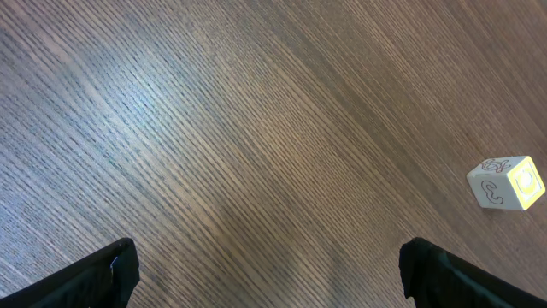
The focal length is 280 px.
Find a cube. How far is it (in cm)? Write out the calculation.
Pixel: (504, 180)
Opposite edges: (504, 157), (508, 209)
Apparent size = sqrt((508 - 504)**2 + (209 - 157)**2) = 52 px
True size ~ 3.9 cm
Distance = focal length * true size / apparent size = 280 * 3.9 / 52 = 21.0 cm
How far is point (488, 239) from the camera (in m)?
0.22
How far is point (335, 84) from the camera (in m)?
0.20
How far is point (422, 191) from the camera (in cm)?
20.8
